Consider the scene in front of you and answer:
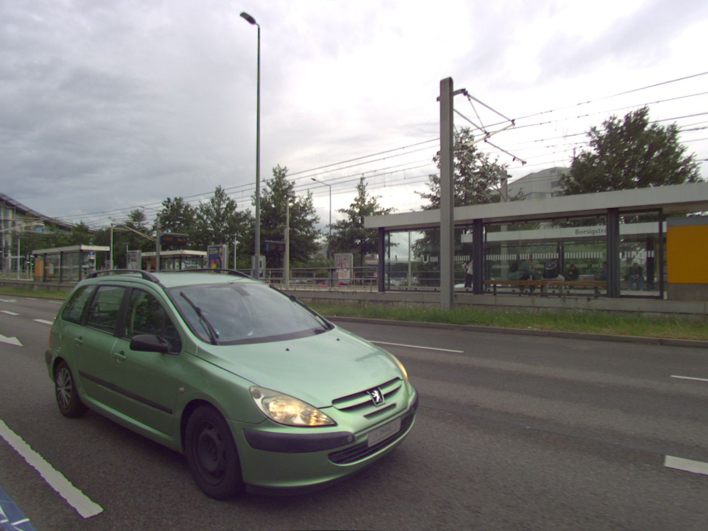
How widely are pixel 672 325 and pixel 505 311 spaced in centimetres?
367

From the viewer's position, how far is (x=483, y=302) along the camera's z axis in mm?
13534

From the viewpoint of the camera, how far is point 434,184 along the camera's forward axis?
136 ft

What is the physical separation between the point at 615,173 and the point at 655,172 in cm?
233

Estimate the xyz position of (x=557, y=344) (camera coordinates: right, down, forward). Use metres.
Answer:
(4.01, 1.51, 8.95)

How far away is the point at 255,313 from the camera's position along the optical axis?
4.89 meters

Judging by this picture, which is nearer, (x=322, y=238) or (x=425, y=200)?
(x=425, y=200)

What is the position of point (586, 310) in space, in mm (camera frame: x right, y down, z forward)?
(6055, 1151, 11810)

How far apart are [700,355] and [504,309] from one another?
566 centimetres

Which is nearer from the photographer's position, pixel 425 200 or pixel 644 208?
pixel 644 208

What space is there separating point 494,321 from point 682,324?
393 centimetres

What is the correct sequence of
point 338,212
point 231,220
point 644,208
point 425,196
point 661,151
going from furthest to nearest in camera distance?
1. point 231,220
2. point 338,212
3. point 425,196
4. point 661,151
5. point 644,208

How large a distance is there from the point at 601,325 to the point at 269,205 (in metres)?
42.6

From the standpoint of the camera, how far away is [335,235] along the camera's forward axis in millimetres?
44420

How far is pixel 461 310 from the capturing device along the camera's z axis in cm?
1211

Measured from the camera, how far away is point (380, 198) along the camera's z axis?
45441 mm

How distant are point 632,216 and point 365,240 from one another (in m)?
34.1

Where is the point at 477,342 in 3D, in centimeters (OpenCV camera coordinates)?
(259, 157, 943)

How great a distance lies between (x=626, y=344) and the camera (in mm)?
8804

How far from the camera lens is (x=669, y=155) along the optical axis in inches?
1165

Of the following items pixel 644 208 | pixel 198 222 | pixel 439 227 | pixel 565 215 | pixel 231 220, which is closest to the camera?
pixel 644 208

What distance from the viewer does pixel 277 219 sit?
50.2 m

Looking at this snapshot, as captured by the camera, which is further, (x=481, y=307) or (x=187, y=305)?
(x=481, y=307)
